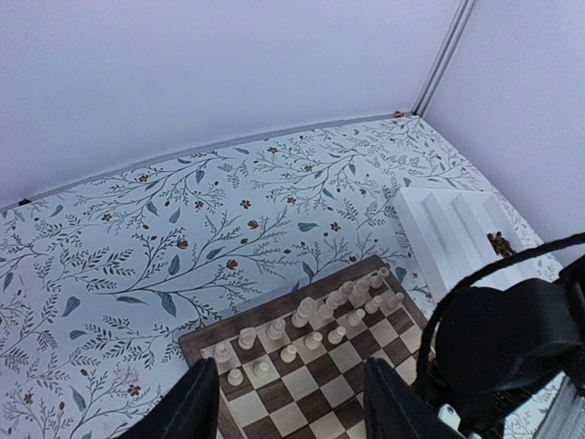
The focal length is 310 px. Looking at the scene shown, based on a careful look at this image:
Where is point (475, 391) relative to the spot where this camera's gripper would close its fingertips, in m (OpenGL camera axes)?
(0.093, -0.037, -0.027)

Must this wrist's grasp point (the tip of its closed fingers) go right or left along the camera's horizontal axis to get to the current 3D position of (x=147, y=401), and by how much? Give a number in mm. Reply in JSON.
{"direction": "left", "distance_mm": 153}

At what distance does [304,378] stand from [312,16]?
542 millimetres

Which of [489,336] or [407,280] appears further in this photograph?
[407,280]

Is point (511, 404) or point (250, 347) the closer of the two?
point (511, 404)

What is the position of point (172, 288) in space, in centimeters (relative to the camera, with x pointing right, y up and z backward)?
(-14.6, -9.1, -36.2)

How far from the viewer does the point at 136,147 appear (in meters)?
0.480

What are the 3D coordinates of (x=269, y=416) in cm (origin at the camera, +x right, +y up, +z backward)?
(-2.1, -20.1, -26.7)

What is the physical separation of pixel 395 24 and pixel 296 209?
1.529 feet

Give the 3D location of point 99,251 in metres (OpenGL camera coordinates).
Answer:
(-0.260, -0.048, -0.368)

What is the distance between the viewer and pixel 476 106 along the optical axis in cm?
69.4

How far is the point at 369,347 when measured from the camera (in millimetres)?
337

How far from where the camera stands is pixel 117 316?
0.321 metres

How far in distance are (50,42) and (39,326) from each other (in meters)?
0.357

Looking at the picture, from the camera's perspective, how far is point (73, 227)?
38.0 cm

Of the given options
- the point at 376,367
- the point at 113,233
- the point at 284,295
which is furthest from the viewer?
the point at 113,233

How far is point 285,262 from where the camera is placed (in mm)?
421

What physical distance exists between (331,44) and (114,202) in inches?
18.66

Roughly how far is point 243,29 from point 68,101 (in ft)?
0.939

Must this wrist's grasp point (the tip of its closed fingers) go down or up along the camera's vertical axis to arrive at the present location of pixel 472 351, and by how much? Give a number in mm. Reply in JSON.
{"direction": "down", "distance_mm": 19}

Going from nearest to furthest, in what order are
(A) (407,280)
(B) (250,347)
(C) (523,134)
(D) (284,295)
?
1. (B) (250,347)
2. (D) (284,295)
3. (A) (407,280)
4. (C) (523,134)

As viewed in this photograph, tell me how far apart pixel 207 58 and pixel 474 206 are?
0.594m

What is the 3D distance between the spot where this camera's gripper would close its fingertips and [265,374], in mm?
227

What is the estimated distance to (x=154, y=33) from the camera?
1.162ft

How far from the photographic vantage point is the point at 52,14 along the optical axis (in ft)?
0.818

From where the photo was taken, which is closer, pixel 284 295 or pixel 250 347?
pixel 250 347

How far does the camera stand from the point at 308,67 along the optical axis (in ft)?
1.805
